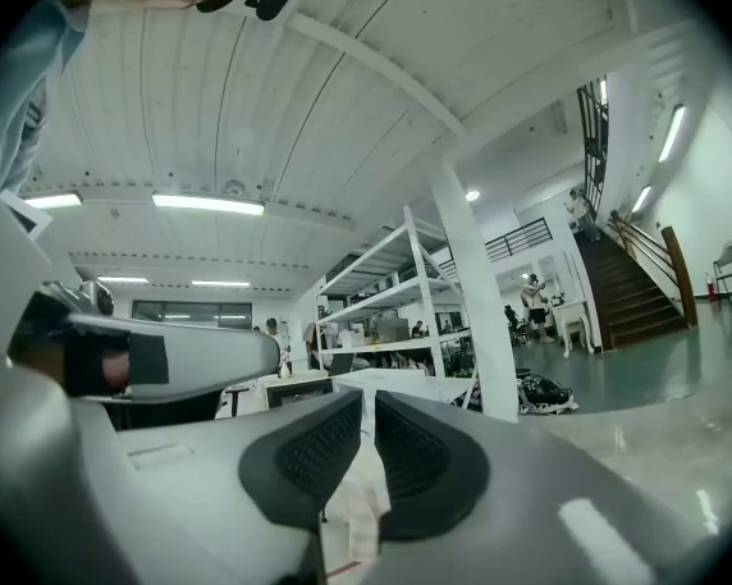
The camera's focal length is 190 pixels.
<question>Assess if the spot at pixel 378,215 is at a larger distance from the camera than the spot at pixel 192,269.</question>
<answer>no</answer>
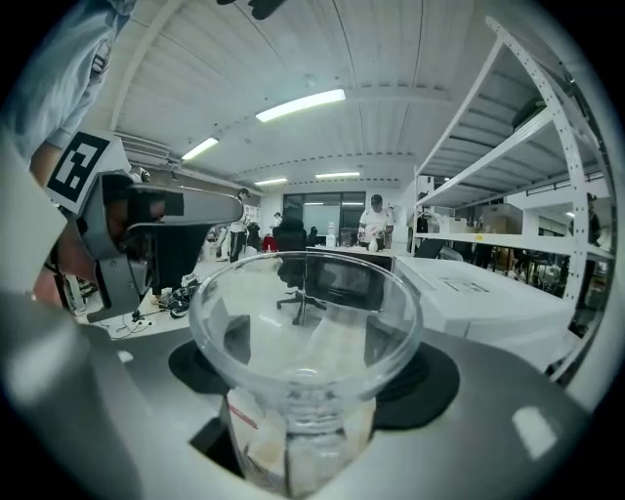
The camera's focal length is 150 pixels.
<question>Assess if the spot at pixel 373,140 is at a larger distance from the camera than the spot at pixel 364,205.</question>
<answer>no</answer>
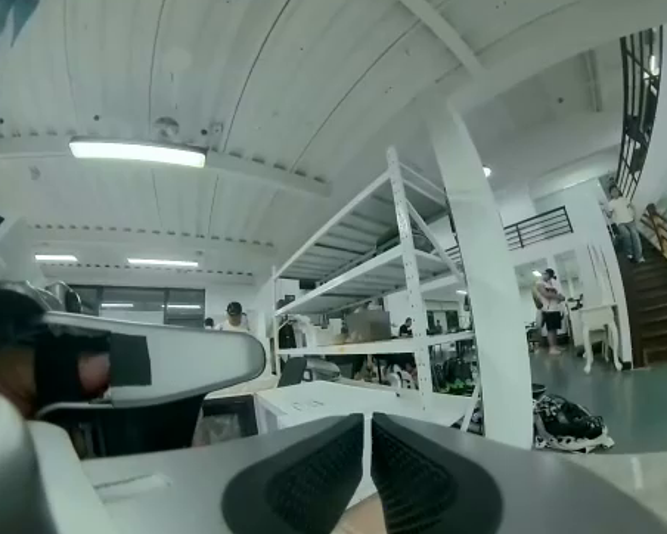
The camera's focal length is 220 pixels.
<question>Assess if the spot at pixel 413,286 is at a larger distance from the camera than the spot at pixel 346,400.</question>
<answer>yes</answer>
